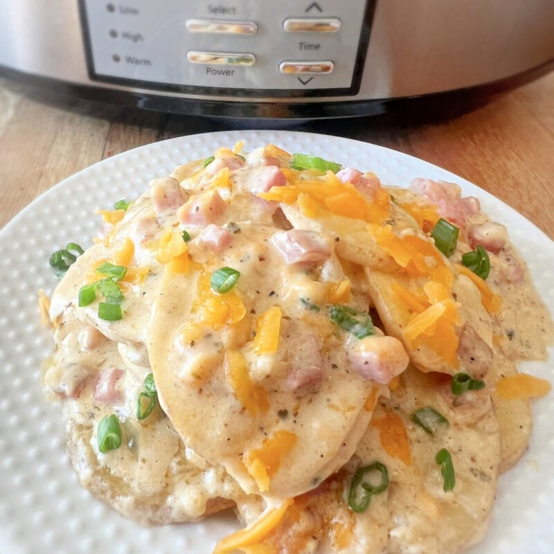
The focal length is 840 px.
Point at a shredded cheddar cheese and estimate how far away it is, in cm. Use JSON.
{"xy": [244, 383], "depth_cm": 19.9}
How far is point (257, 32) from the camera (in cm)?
28.2
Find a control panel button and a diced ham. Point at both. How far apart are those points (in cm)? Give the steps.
Control panel button: at (221, 26), depth: about 28.0 cm
Diced ham: at (447, 199), depth: about 26.7 cm
Offset in the image plane: about 9.3 cm
Depth offset = 28.0 - 26.7 = 1.3 cm
Distance = sqrt(offset in the image plane^2 + depth offset^2) = sqrt(9.3^2 + 1.3^2) = 9.4 cm
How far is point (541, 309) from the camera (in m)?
0.26
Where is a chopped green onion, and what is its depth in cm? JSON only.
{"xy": [365, 487], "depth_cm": 20.6}
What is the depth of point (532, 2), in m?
0.30
